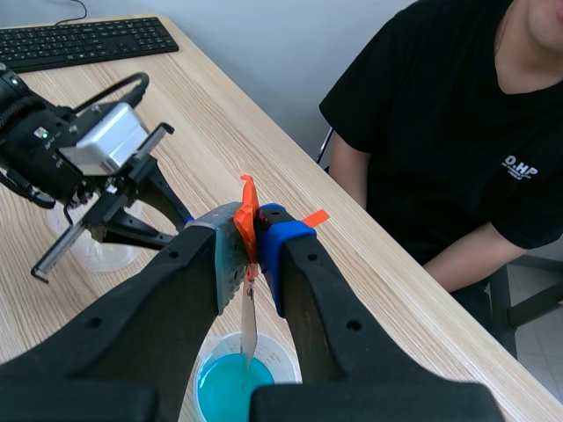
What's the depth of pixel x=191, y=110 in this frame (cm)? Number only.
63.1
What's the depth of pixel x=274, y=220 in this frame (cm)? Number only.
11.2
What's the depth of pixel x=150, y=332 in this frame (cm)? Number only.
7.2
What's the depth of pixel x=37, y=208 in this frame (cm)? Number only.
44.8
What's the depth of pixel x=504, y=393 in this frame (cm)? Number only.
43.8
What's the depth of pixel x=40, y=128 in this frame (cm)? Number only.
25.5
